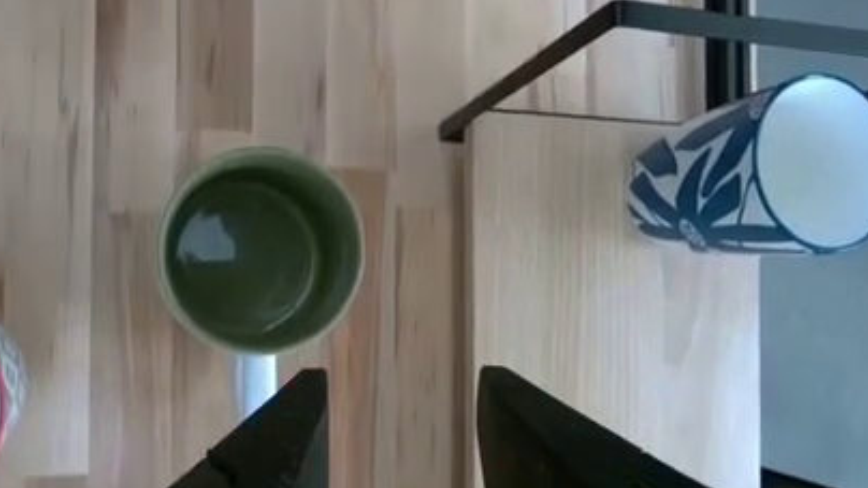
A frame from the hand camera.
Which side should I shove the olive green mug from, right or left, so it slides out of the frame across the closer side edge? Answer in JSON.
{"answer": "right"}
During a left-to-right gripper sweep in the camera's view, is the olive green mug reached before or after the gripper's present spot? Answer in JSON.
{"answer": "before"}
